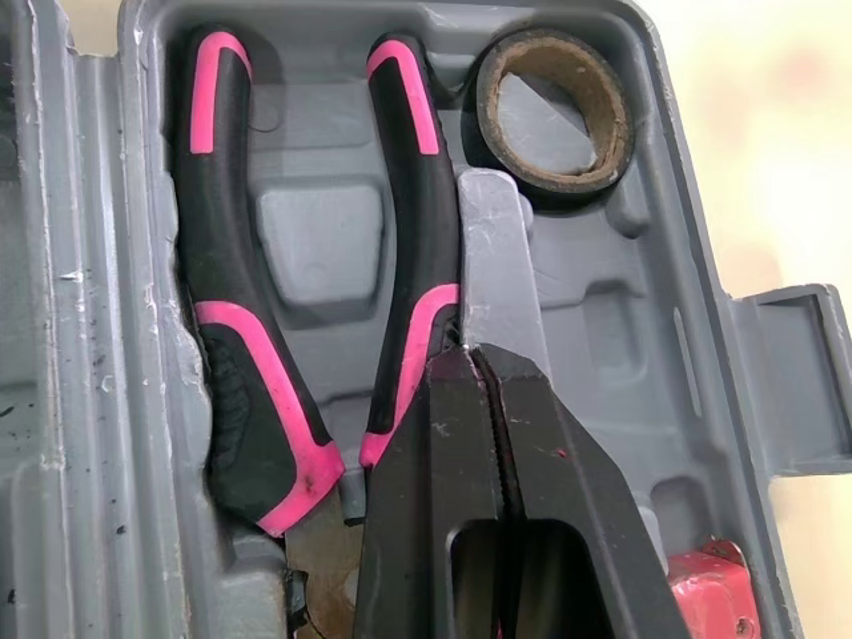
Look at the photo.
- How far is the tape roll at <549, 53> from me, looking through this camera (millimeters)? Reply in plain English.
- Looking through the camera, the tape roll at <549, 53> is about 117 mm away.
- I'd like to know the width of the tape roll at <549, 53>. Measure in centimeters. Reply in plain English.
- The estimated width of the tape roll at <549, 53> is 3.9 cm.
